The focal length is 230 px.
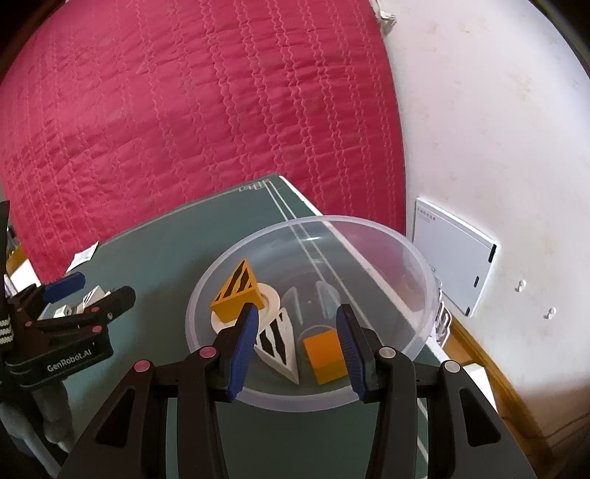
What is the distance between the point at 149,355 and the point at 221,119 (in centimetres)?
61.3

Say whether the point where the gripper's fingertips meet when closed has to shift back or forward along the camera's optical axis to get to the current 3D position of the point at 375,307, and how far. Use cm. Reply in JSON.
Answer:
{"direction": "forward", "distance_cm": 6.7}

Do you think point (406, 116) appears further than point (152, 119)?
Yes

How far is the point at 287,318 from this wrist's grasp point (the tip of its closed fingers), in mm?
48

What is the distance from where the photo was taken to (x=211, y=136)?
1.877 feet

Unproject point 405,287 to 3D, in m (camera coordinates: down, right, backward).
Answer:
(0.037, 0.107, -0.203)

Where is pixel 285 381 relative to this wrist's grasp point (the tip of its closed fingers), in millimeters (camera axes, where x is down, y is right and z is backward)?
(65, -9, -24)

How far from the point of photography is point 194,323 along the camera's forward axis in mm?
178

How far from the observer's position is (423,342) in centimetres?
12.2

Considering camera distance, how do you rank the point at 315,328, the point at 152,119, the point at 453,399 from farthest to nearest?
the point at 152,119
the point at 315,328
the point at 453,399

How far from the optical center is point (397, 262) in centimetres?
21.9

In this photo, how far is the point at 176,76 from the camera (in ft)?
1.463

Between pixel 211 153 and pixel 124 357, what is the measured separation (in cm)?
58.0

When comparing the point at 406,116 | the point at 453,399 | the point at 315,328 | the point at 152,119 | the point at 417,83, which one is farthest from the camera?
the point at 406,116

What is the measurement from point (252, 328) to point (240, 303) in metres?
0.082

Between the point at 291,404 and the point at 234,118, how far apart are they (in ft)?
2.219

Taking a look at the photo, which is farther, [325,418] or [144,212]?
[144,212]

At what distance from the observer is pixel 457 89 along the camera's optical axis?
405mm

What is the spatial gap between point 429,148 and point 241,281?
0.783 m

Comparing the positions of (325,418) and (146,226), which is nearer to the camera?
(325,418)

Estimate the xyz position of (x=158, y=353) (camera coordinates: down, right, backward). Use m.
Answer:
(0.111, -0.148, -0.193)

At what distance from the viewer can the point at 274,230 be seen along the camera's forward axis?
0.937 ft

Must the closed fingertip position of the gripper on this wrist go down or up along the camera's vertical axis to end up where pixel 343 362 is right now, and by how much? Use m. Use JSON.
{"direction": "down", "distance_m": 0.032}

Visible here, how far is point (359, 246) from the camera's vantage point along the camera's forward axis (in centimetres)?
26.8

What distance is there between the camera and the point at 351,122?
2.145ft

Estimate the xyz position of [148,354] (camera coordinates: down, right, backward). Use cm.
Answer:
(11.6, -16.3, -19.3)

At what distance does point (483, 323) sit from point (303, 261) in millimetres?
782
